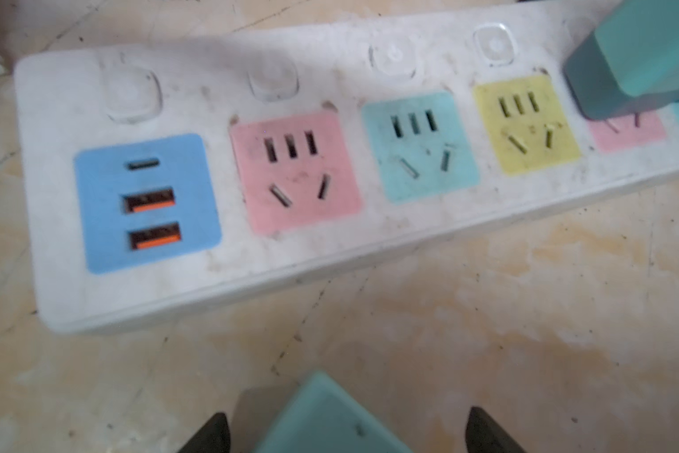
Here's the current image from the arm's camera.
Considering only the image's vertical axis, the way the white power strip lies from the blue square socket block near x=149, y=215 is up.
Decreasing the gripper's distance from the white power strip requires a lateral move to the left.
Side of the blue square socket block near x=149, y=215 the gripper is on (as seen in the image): right
